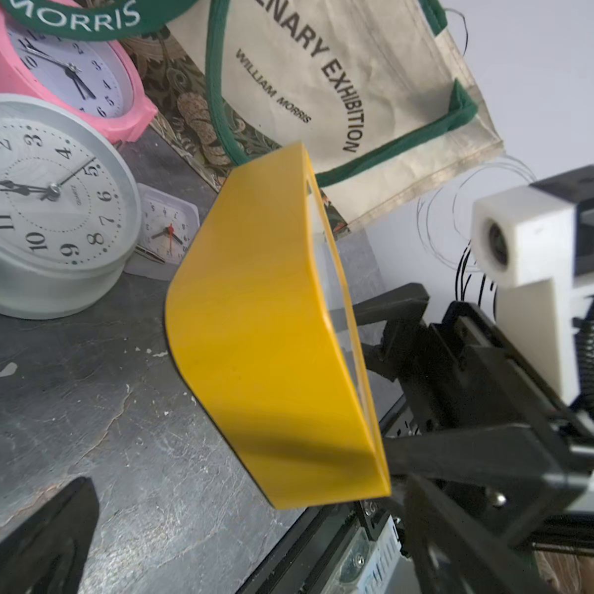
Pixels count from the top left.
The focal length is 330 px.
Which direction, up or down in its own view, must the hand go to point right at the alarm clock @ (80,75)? In the wrist camera image, pointing straight at the alarm clock @ (80,75) requires the gripper to move up.
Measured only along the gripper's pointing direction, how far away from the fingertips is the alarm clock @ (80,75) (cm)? Along the gripper's pointing direction, the alarm clock @ (80,75) lies ahead of the fingertips by 23.5cm.
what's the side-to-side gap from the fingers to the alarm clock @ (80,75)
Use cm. Seen from the wrist camera, the alarm clock @ (80,75) is offset from the fingertips by 12.9cm to the left.
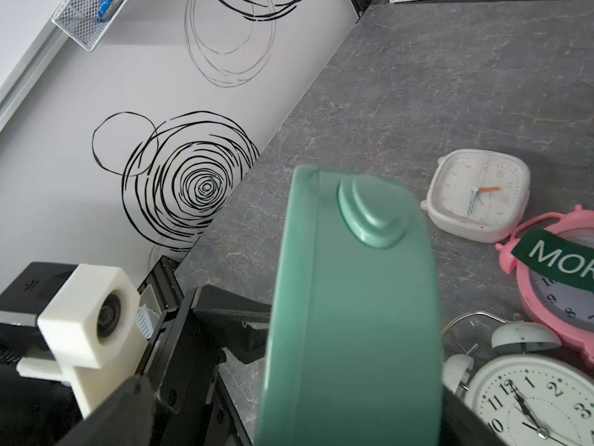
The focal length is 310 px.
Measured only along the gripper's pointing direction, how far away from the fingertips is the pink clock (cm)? Along the gripper's pointing direction, the pink clock lies ahead of the fingertips by 13.6cm.
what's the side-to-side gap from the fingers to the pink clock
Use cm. Seen from the wrist camera, the pink clock is offset from the fingertips by 26.0cm to the right.
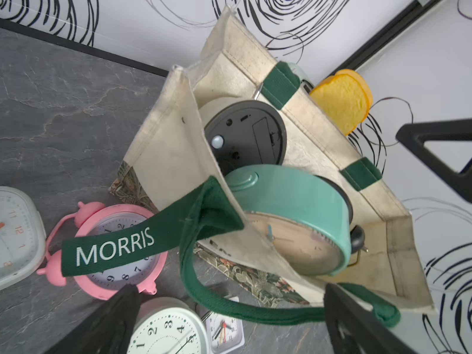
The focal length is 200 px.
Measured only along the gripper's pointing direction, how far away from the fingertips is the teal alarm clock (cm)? Along the gripper's pointing direction, the teal alarm clock lies ahead of the fingertips by 4.8cm.
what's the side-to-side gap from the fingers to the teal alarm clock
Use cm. Seen from the wrist camera, the teal alarm clock is offset from the fingertips by 4.4cm to the right.
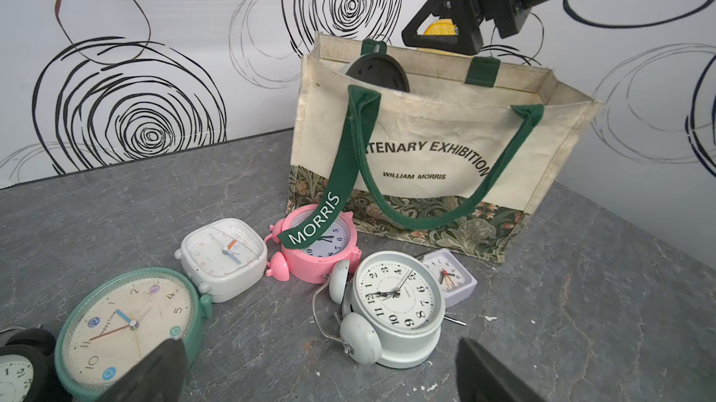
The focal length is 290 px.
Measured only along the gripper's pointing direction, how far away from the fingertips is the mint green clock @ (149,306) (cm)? Along the gripper's pointing direction, the mint green clock @ (149,306) lies ahead of the fingertips by 16.2cm.
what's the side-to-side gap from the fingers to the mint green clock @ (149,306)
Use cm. Seen from the wrist camera, the mint green clock @ (149,306) is offset from the fingertips by 18.2cm to the left.
